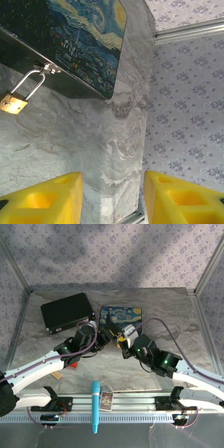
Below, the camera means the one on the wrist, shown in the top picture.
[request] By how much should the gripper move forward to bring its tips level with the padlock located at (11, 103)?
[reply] 143 millimeters
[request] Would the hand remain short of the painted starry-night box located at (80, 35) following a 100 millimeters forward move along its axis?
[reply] Yes
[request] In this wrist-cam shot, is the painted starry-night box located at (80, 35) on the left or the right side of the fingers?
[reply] Left
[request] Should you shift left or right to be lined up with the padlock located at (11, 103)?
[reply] Left
